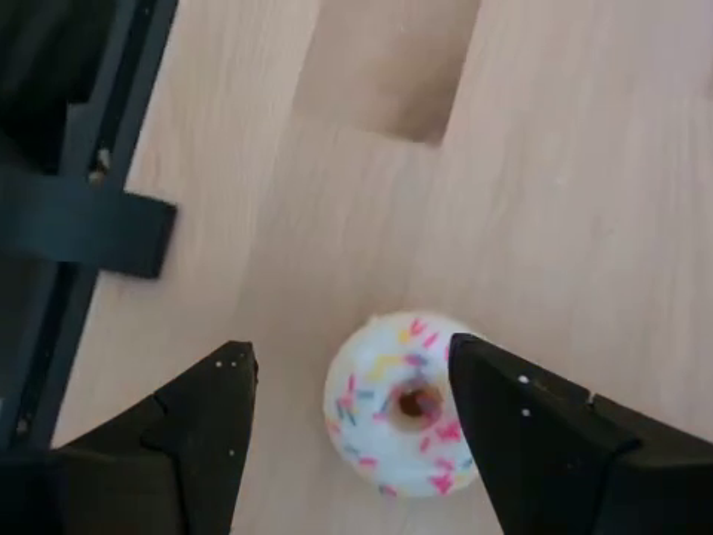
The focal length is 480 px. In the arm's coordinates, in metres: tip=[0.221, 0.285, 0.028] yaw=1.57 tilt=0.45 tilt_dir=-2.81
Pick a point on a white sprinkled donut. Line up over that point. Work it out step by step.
White sprinkled donut: at (403, 401)
Going straight down, the gripper lands at: (360, 345)
Error right in the picture ≈ 0.011 m
Error up in the picture ≈ -0.015 m
Picture right, in the arm's axes = (cos(yaw), sin(yaw)) = (cos(1.57), sin(1.57)) = (0.001, 1.000)
Picture up, in the arm's axes = (-sin(yaw), cos(yaw)) = (-1.000, 0.001)
Move = error right × picture right + error up × picture up = 0.011 × (0.001, 1.000) + (-0.015) × (-1.000, 0.001) = (0.015, 0.011) m
New position = tip + move = (0.221, 0.285) + (0.015, 0.011) = (0.236, 0.296) m
Length of the move = √(0.015² + 0.011²) = 0.019 m
Lined up before moving (within 0.02 m)? 0.019 < 0.02, so yes
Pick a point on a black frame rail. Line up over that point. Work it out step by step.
Black frame rail: at (92, 223)
Going straight down, the gripper lands at: (360, 345)
Error right in the picture ≈ -0.080 m
Error up in the picture ≈ 0.035 m
Picture right, in the arm's axes = (cos(yaw), sin(yaw)) = (cos(1.57), sin(1.57)) = (0.001, 1.000)
Picture up, in the arm's axes = (-sin(yaw), cos(yaw)) = (-1.000, 0.001)
Move = error right × picture right + error up × picture up = -0.080 × (0.001, 1.000) + 0.035 × (-1.000, 0.001) = (-0.035, -0.080) m
New position = tip + move = (0.221, 0.285) + (-0.035, -0.080) = (0.186, 0.205) m
Length of the move = √((-0.035)² + (-0.080)²) = 0.087 m
Lined up before moving (within 0.02 m)? 0.087 ≥ 0.02, so no
